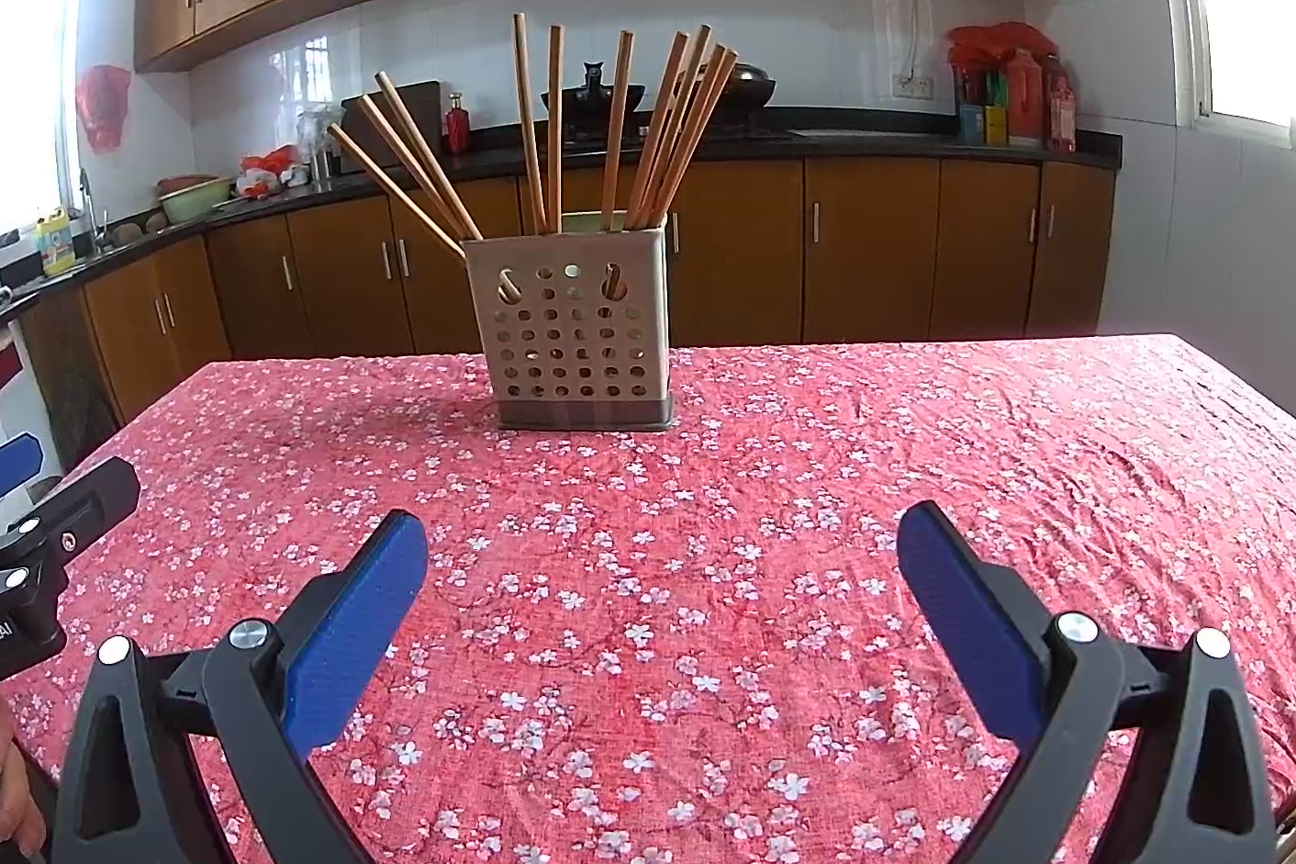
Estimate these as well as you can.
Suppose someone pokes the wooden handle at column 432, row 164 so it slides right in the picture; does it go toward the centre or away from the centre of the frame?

toward the centre

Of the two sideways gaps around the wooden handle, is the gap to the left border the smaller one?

yes

